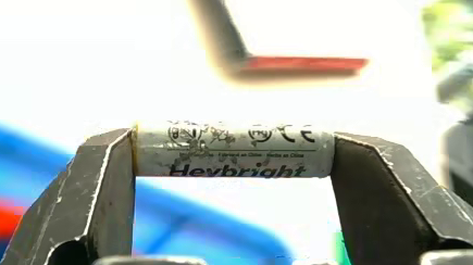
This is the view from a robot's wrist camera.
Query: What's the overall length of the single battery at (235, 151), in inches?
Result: It's 1.9 inches long.
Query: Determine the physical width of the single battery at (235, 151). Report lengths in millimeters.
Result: The single battery at (235, 151): about 13 millimeters.
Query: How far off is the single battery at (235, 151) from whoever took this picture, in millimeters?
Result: The single battery at (235, 151) sits about 105 millimeters away.
